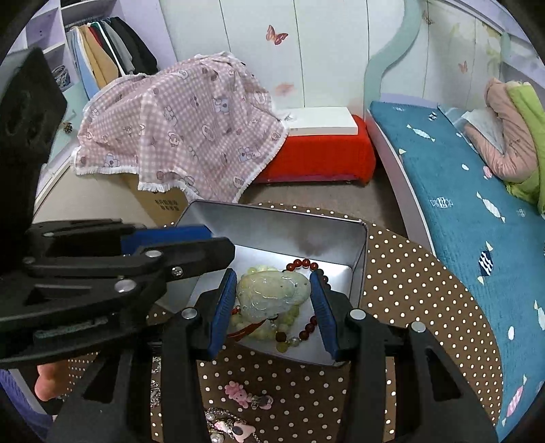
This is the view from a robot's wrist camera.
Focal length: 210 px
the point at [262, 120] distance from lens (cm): 97.7
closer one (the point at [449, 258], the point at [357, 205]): point at [449, 258]
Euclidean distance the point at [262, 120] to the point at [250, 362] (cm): 104.3
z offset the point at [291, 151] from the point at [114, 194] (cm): 26.0
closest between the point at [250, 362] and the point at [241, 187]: point at [250, 362]
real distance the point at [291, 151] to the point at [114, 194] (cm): 91.9
